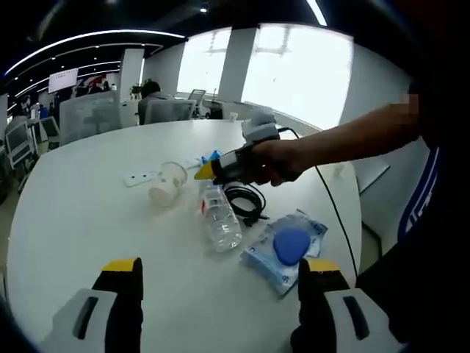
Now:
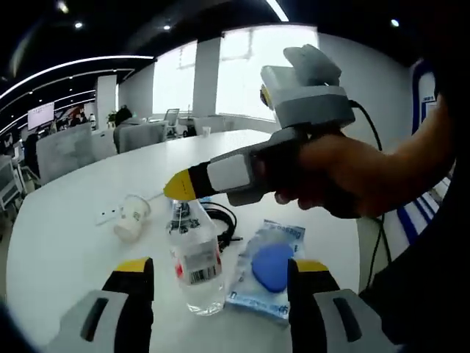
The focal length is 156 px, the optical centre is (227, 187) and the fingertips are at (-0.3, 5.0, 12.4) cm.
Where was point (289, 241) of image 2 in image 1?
[310, 233]
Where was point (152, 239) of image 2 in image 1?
[186, 206]
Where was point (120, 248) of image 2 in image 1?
[153, 211]
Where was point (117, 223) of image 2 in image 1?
[156, 186]
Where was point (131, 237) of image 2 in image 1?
[167, 200]
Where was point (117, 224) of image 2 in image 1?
[157, 187]
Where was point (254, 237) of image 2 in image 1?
[281, 220]
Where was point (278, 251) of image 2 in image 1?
[298, 236]
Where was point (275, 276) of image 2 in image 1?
[291, 253]
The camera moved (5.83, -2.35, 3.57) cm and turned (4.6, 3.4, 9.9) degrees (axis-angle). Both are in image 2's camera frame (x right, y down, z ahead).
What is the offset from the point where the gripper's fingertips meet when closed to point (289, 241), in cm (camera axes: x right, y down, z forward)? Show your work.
Same point in image 1: (310, 233)
Lens distortion: too large to triangulate
Estimated depth ≈ 29.9 cm
Right of the camera ≈ 13.3 cm
Down from the camera ≈ 11.4 cm
Offset = (right, down, depth) − fingertips = (13.3, 11.4, 29.9) − (-0.3, 5.0, 12.4) = (13.6, 6.4, 17.5) cm
Would closing now pinch that exact spot? no
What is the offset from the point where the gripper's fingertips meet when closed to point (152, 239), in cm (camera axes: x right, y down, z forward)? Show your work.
Same point in image 1: (186, 206)
Lens distortion: too large to triangulate
Estimated depth ≈ 28.9 cm
Right of the camera ≈ -15.7 cm
Down from the camera ≈ 10.9 cm
Offset = (right, down, depth) − fingertips = (-15.7, 10.9, 28.9) − (-0.3, 5.0, 12.4) = (-15.4, 5.9, 16.5) cm
Would closing now pinch that exact spot? no
